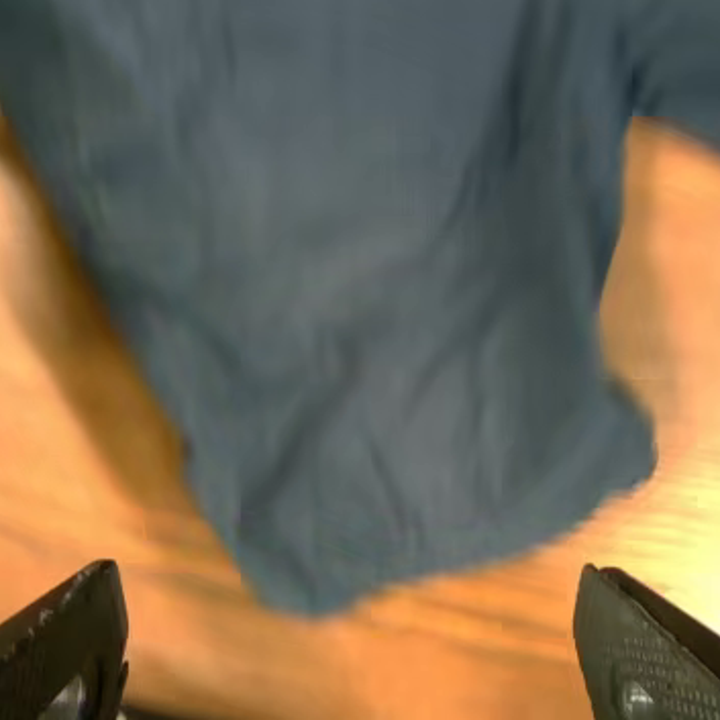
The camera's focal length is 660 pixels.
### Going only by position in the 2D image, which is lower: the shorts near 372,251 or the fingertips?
the fingertips

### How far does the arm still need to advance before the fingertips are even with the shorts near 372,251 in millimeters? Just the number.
272

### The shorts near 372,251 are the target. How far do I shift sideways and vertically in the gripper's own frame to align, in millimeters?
2 to the right; 27 down

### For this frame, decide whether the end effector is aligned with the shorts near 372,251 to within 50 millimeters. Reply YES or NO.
YES

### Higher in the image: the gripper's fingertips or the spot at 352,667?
the gripper's fingertips

